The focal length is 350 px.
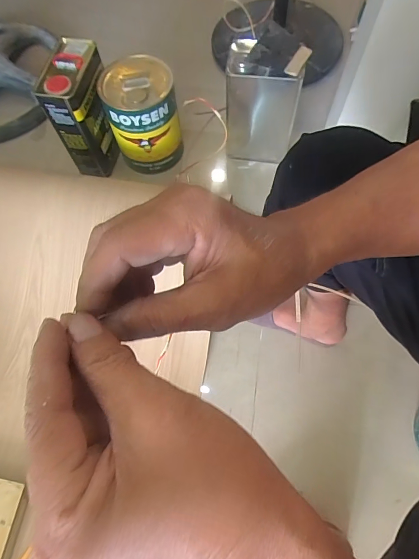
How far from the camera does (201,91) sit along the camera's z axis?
1027 mm

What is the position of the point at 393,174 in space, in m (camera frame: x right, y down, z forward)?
(0.127, -0.073, 0.246)

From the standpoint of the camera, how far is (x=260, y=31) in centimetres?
106.0

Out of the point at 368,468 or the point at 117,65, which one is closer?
the point at 368,468

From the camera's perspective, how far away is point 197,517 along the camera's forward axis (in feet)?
0.395

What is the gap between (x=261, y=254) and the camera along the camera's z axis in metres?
0.181

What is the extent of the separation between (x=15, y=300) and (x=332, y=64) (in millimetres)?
1069

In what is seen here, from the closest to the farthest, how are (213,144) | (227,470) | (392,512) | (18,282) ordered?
1. (227,470)
2. (392,512)
3. (18,282)
4. (213,144)

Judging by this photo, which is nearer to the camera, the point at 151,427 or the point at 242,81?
the point at 151,427

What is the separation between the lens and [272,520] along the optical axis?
0.130 metres

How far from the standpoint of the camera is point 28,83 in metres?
1.064

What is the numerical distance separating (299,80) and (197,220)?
2.272ft

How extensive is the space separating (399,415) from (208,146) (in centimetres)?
82.1

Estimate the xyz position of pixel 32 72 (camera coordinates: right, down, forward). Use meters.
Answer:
(-0.552, -0.643, 1.104)

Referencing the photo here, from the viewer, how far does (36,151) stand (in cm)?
101.7

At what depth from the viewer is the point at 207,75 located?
3.325 feet

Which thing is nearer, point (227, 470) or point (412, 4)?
point (227, 470)

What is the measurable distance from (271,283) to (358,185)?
0.353 feet

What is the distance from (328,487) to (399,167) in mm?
614

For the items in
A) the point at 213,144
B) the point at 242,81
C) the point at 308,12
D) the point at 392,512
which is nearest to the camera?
the point at 392,512

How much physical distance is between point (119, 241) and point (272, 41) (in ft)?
2.447

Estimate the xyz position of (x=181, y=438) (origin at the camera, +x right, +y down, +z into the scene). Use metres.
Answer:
(-0.010, 0.058, 0.130)

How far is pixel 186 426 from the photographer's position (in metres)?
0.132
